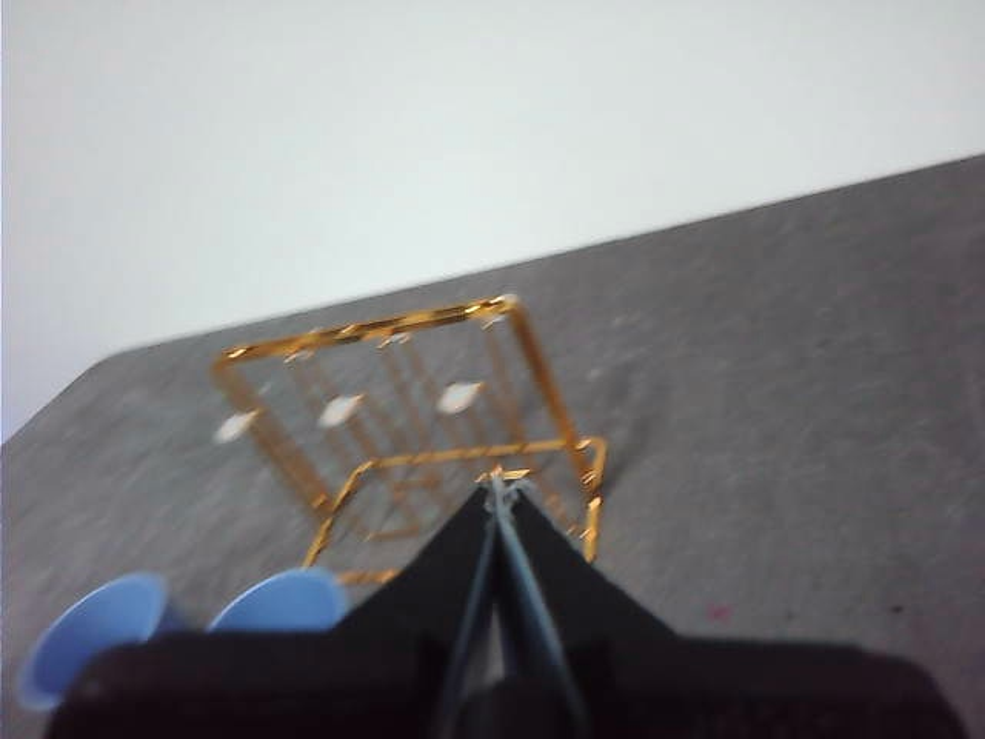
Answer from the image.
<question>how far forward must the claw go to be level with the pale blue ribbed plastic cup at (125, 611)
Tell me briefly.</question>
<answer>22.7 cm or so.</answer>
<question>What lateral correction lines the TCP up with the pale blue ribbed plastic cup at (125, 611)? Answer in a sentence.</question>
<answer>My estimate is 23.0 cm to the left.</answer>
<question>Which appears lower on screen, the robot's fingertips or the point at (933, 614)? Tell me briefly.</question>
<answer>In the frame, the point at (933, 614) appears lower than the robot's fingertips.</answer>
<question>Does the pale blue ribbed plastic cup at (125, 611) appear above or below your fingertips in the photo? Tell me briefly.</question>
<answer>In the photo, the pale blue ribbed plastic cup at (125, 611) is below the fingertips.</answer>
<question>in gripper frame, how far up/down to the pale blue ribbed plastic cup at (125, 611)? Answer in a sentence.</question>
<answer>Move 22.0 cm down.</answer>
